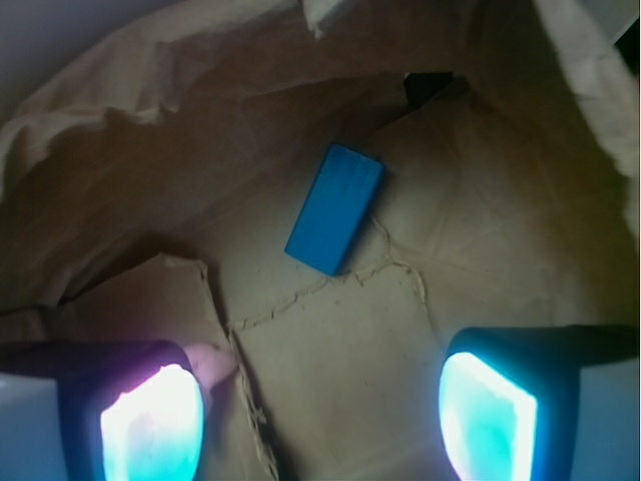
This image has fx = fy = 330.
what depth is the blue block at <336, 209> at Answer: About 178 mm.
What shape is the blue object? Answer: A rectangular block
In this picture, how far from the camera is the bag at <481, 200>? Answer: It's about 181 mm away.
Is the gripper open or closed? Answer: Open
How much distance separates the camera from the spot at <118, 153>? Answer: 135 mm from the camera.
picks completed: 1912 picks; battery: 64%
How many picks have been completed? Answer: 1912 picks
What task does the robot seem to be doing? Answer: It seems to be reaching down to pick up a blue object from brown paper.
